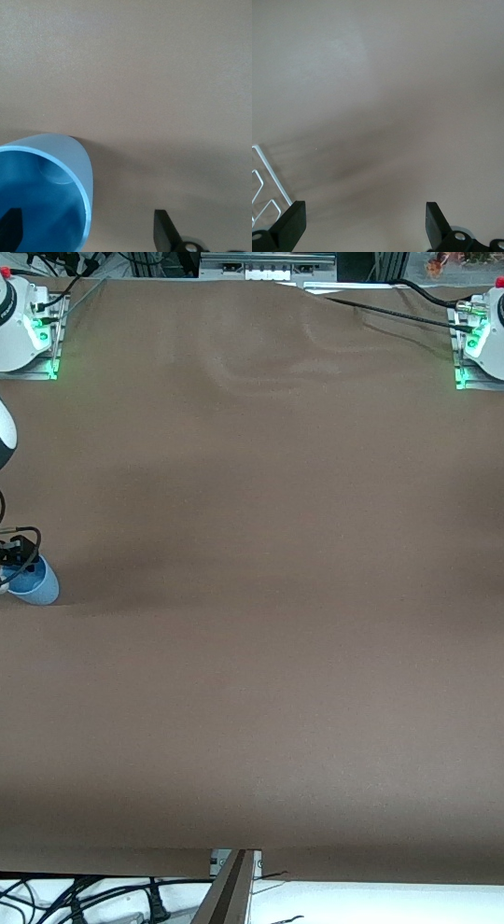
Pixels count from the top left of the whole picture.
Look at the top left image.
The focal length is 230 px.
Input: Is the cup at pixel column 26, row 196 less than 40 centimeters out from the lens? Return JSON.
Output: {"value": true}
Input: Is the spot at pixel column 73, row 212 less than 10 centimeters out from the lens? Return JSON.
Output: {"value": false}
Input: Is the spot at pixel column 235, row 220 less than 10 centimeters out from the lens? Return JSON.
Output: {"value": false}
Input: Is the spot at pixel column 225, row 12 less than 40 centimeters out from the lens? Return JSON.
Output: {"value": true}
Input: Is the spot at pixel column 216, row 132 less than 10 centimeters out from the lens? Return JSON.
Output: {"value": false}
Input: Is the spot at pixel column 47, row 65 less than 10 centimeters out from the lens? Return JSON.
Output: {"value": false}
